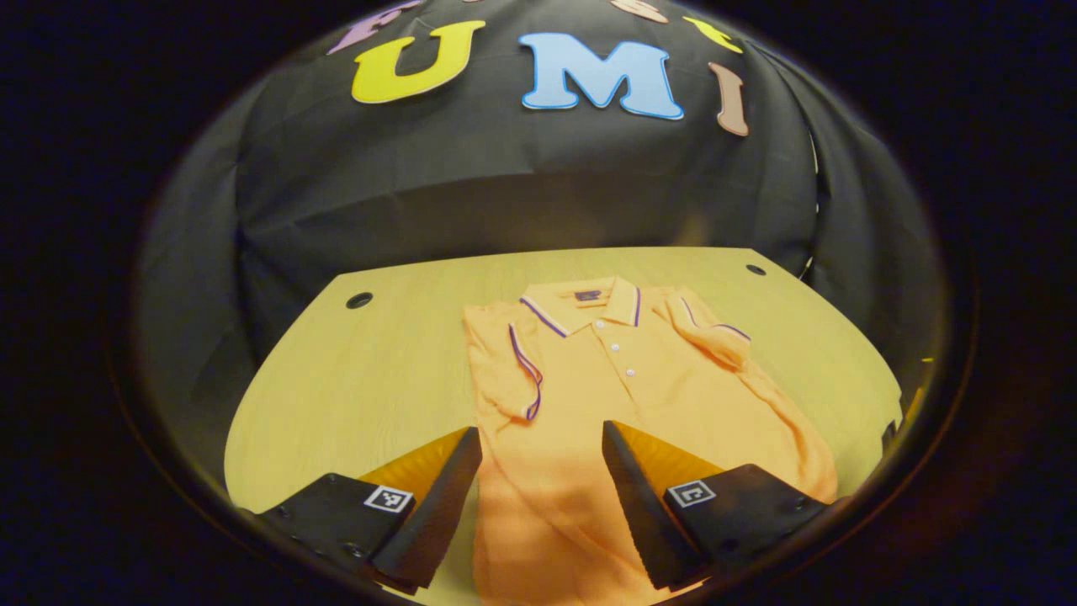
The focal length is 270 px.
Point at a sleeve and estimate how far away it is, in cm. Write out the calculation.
Position in the image: (502, 352)
Opposite edges: (470, 366), (539, 359)
Span in pixels = √((539 − 470)² + (366 − 359)²) = 69 px
Actual span ≈ 7.7 cm
Depth = focal length × actual span / span in pixels = 270 × 7.7 / 69 = 30.1 cm
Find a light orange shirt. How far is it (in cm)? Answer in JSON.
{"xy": [600, 350], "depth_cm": 30.6}
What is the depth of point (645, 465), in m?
0.092
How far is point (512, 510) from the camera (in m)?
0.153
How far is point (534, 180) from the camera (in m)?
0.487
